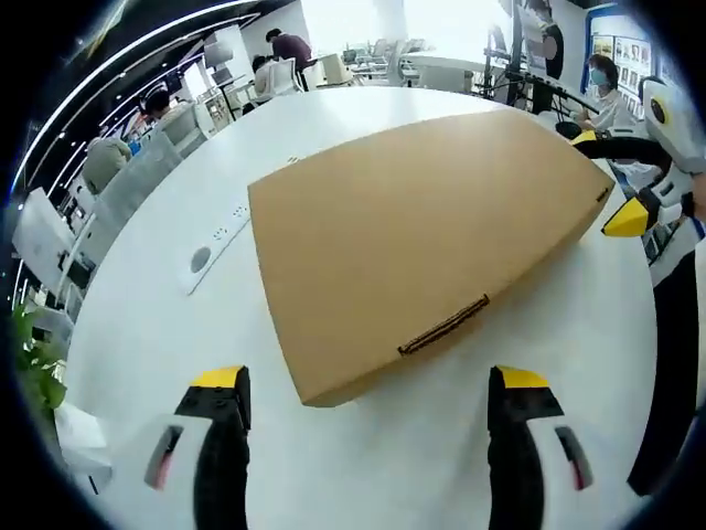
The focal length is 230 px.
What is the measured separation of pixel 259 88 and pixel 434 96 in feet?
8.65

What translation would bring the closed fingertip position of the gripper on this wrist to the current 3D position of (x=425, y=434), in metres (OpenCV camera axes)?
(0.044, 0.065, 0.009)

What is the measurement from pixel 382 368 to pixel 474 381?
0.363 ft

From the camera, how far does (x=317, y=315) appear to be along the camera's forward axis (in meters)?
0.09

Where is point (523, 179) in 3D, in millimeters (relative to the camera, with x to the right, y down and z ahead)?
(103, -60, 120)

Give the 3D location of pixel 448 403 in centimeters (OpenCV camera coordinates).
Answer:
(5.9, 9.6, 14.2)

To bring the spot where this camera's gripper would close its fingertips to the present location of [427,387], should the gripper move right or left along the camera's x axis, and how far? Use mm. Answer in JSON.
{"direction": "right", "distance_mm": 47}

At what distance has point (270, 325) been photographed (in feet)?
0.65

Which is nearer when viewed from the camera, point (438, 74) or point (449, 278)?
point (449, 278)

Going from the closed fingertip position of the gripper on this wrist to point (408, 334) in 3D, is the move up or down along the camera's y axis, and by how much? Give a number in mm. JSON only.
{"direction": "up", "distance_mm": 27}

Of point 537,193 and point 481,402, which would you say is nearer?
point 537,193

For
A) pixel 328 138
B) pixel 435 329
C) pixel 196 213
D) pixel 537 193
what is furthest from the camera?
pixel 328 138

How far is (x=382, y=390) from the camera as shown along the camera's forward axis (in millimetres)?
156

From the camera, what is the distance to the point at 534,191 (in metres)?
0.11

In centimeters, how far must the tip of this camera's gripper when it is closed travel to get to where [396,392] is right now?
5.4

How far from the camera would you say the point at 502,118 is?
0.17m

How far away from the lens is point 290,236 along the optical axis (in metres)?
0.12

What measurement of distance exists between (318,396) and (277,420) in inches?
4.64

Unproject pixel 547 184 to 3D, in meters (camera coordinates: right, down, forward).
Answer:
(0.124, -0.058, 0.116)

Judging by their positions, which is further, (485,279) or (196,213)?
(196,213)

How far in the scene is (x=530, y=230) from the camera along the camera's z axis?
100 millimetres

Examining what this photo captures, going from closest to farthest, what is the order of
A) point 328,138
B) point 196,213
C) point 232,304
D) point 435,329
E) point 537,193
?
point 435,329, point 537,193, point 232,304, point 196,213, point 328,138

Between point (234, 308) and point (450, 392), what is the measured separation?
0.700 feet

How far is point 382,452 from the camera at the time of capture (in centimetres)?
13.0

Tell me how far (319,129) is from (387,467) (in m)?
0.53

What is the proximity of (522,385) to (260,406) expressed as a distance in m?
0.19

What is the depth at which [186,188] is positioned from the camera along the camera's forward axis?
0.40 metres
